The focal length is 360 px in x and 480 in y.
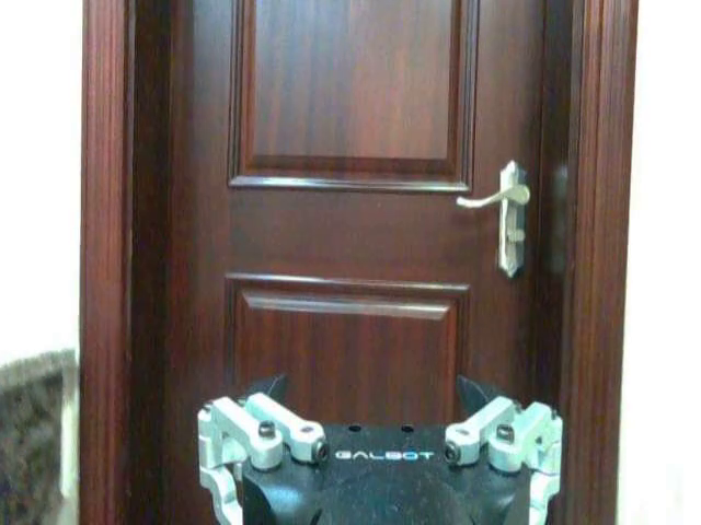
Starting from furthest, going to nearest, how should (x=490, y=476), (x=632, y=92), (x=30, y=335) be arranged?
(x=30, y=335)
(x=632, y=92)
(x=490, y=476)

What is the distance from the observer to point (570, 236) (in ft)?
1.741

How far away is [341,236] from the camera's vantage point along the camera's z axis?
0.654 metres

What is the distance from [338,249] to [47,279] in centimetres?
48.4

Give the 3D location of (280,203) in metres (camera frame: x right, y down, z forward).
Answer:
(-0.142, -0.087, 0.662)

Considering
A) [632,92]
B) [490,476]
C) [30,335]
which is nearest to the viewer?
[490,476]

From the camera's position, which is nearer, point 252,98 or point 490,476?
point 490,476

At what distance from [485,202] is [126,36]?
2.037 feet

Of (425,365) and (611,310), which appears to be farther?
(425,365)

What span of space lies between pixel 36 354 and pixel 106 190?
20.6 cm

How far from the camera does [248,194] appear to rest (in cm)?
66.7

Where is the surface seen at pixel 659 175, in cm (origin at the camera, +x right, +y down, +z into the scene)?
(44.3, -9.9, 51.6)

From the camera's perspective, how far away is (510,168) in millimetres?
619

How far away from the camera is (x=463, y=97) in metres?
0.634

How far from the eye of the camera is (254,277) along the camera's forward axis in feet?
2.188

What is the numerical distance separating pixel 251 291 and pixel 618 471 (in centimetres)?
62.2

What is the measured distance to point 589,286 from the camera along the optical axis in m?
0.512

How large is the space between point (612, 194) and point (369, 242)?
374mm

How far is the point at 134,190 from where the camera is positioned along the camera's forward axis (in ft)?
1.922

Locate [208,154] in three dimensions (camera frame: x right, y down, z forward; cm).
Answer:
(-28.2, -15.9, 67.2)

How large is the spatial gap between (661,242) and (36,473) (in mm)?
972

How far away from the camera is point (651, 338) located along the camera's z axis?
51.8 centimetres

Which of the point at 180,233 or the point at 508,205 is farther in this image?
the point at 180,233
